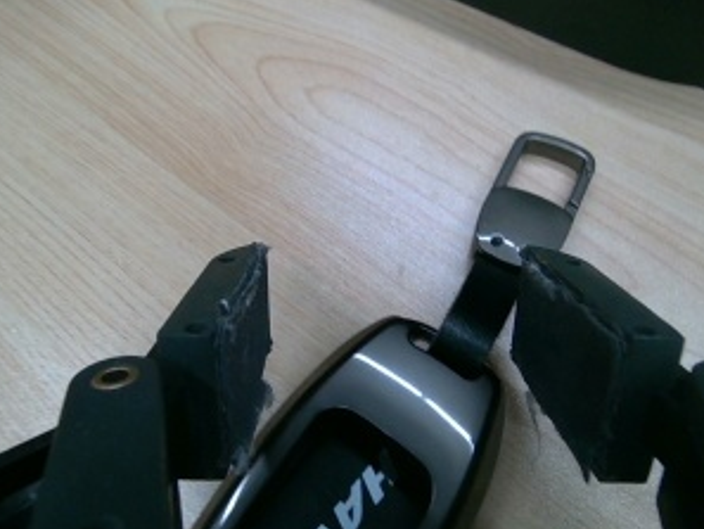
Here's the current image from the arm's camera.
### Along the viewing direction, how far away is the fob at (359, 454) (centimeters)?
Estimated at 8.3 centimeters.

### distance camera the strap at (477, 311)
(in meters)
The depth is 0.096 meters.

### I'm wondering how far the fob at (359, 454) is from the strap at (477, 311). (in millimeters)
34 millimeters

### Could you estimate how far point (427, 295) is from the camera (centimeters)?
Roughly 12.1 centimeters from the viewpoint.

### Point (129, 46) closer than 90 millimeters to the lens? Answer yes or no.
no

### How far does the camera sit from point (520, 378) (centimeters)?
9.7 centimeters, roughly.

